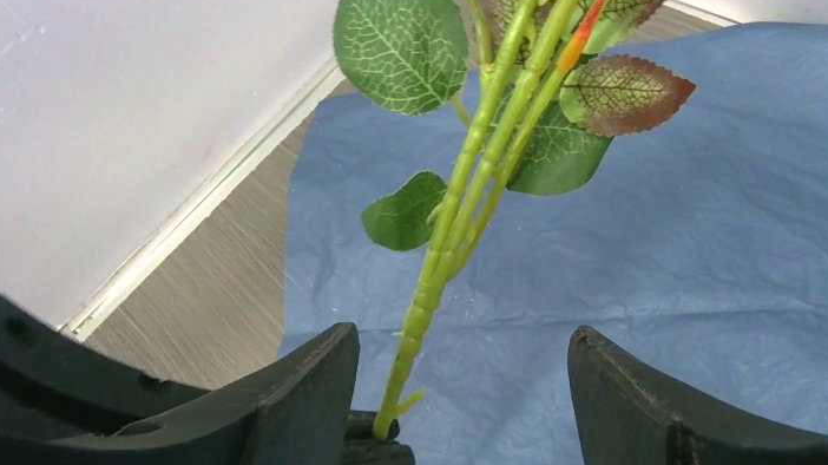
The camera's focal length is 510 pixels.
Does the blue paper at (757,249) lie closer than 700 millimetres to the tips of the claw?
yes
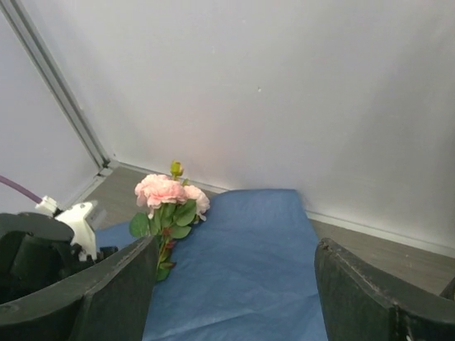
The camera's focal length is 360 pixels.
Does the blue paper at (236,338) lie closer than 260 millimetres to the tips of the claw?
no
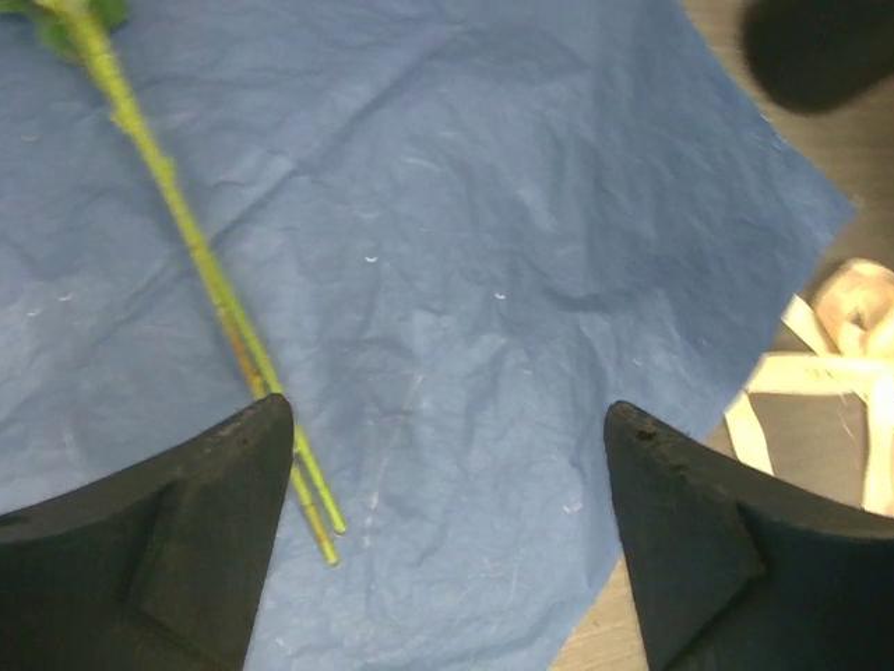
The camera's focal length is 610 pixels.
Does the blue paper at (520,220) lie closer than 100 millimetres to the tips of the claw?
no
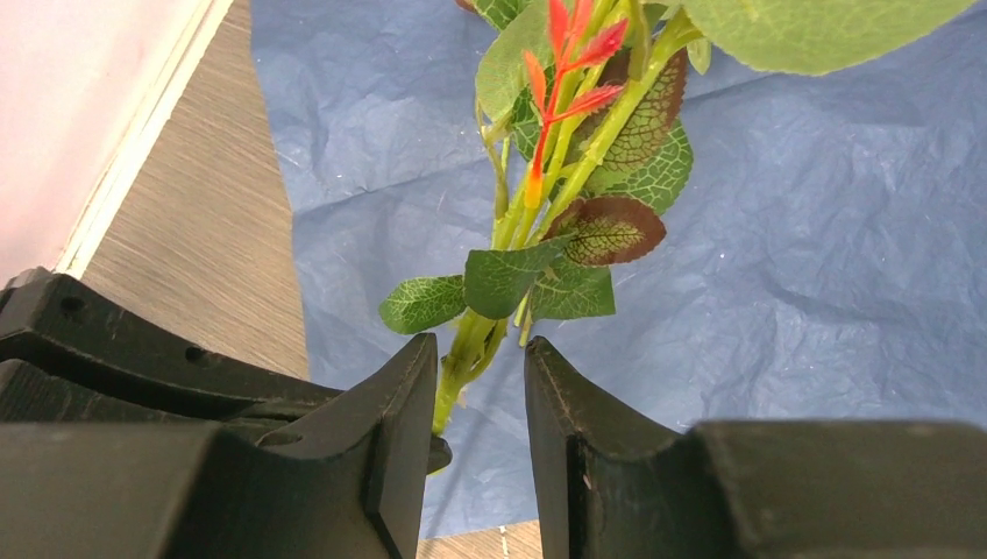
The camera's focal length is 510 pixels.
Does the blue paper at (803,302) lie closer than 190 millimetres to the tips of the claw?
no
